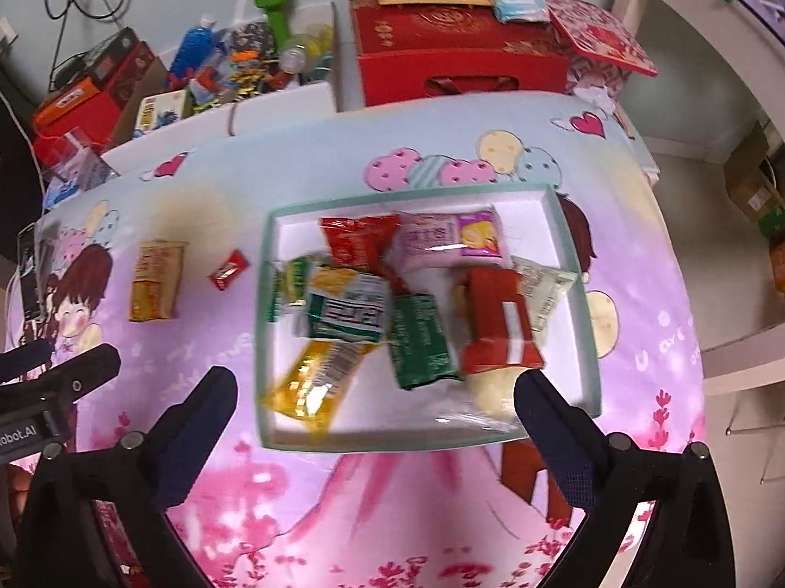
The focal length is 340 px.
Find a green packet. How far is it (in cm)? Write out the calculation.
Pixel: (419, 348)
Edge pixels: (408, 295), (429, 384)
Span in pixels = sqrt((429 - 408)**2 + (384 - 295)**2) = 91 px
Real span ~ 7.2 cm
Depth = focal length * real span / span in pixels = 340 * 7.2 / 91 = 26.9 cm
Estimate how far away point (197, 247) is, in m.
0.35
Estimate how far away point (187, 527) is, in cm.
22.9
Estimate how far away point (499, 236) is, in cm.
28.0
